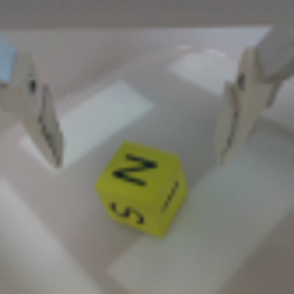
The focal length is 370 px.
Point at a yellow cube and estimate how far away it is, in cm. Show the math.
Position in the image: (141, 187)
Edge pixels: (128, 221), (154, 152)
Apparent span = √((154 - 128)² + (221 - 152)²) = 74 px
Physical span ≈ 3.8 cm
Depth = focal length · physical span / apparent span = 370 · 3.8 / 74 = 19.0 cm
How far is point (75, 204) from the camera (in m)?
0.223
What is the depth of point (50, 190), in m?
0.234
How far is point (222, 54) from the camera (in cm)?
31.6
